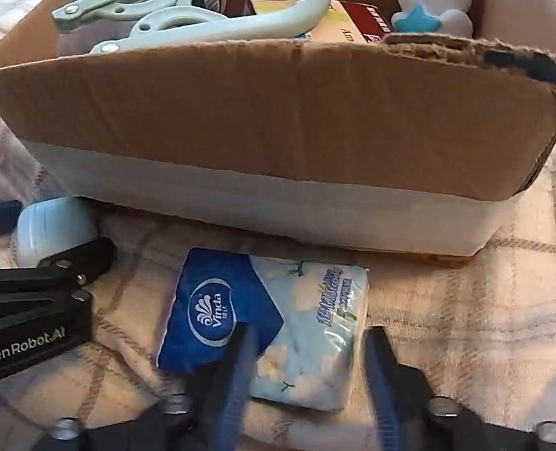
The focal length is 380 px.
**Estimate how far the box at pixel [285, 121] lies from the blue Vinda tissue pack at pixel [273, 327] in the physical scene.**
The distance of the blue Vinda tissue pack at pixel [273, 327] from the box at pixel [285, 121] is about 7 cm.

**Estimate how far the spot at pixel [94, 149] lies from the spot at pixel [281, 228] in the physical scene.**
The distance of the spot at pixel [281, 228] from the spot at pixel [94, 149] is about 8 cm.

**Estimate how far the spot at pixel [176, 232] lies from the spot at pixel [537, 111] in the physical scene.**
The distance of the spot at pixel [537, 111] from the spot at pixel [176, 232] is about 15 cm.

